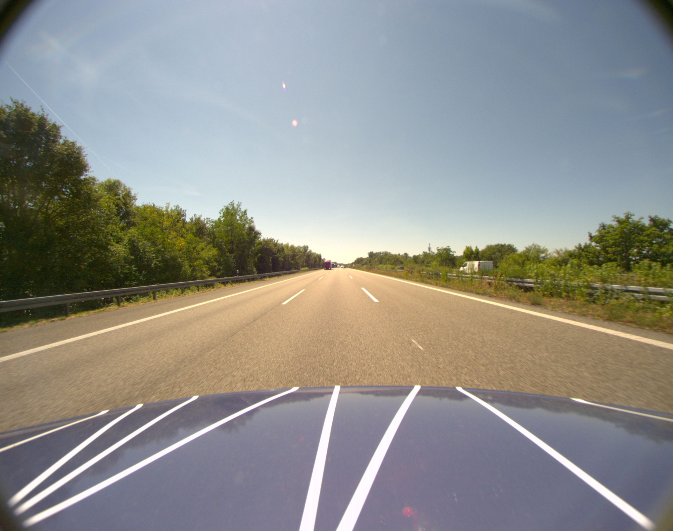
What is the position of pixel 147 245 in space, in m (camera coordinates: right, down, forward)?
(-13.47, -1.62, 16.72)

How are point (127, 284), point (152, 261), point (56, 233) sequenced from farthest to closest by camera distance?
point (152, 261)
point (127, 284)
point (56, 233)

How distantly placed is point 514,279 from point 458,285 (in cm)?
437

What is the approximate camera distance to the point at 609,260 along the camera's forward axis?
97.1 feet

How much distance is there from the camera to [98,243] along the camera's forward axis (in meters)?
12.8

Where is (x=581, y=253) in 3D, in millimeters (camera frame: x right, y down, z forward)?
(34104, -2020, 33046)

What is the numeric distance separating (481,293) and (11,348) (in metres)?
15.2

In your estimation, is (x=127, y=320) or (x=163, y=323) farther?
(x=127, y=320)

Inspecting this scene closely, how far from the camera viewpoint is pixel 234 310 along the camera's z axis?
30.6ft

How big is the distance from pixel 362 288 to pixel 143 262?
15.5 metres

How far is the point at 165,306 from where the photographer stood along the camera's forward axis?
11.0 meters

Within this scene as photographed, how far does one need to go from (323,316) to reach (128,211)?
72.3 ft

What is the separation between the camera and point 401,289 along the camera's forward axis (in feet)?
48.4

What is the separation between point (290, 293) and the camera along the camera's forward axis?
14.6 meters

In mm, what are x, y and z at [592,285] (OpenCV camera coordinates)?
(7914, 531, 7341)

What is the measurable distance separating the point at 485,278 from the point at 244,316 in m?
11.4

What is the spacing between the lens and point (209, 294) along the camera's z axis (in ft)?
49.8

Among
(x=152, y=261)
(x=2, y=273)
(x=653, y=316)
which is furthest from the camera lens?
(x=152, y=261)

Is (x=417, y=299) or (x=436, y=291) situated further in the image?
(x=436, y=291)

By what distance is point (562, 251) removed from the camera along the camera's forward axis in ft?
112

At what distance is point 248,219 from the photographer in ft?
102

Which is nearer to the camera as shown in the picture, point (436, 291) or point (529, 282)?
point (529, 282)

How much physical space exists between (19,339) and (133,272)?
36.4 feet
